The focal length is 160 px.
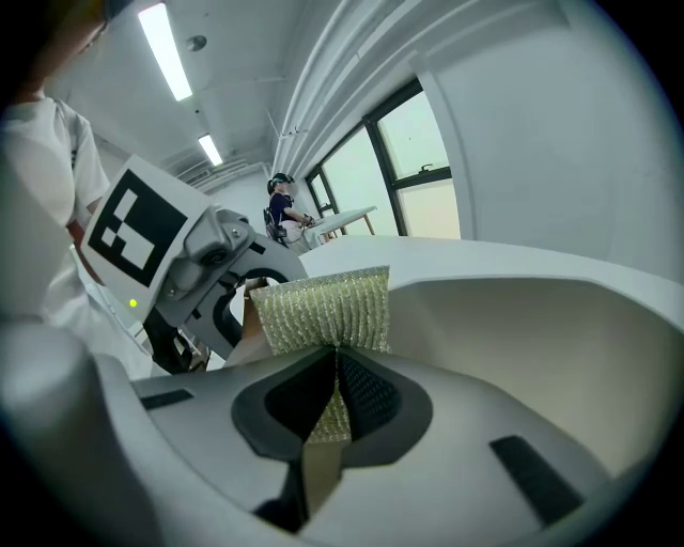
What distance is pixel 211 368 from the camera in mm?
235

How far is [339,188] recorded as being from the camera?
287.2 centimetres

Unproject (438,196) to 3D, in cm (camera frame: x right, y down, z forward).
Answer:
(95.9, -71.0, 136.4)

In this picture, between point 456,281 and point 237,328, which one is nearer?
point 456,281

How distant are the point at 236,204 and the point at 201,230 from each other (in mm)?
4940

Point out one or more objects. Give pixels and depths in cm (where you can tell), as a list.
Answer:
- scrubber (322, 308): 11.6 cm
- distant person (282, 205)

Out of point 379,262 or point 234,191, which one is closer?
point 379,262

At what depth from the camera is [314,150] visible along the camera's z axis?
7.397 ft

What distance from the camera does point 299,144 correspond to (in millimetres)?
2164

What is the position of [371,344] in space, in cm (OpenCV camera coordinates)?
(2.3, 5.9, 11.6)

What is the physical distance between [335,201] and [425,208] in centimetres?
211.6

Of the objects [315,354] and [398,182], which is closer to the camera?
[315,354]

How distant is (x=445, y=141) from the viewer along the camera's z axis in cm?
81.7

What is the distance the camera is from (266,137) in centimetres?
318.1

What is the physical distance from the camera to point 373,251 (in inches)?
18.98

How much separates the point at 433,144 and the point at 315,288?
68.06 inches

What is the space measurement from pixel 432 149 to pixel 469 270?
5.076 ft

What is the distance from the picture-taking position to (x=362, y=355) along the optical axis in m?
0.087
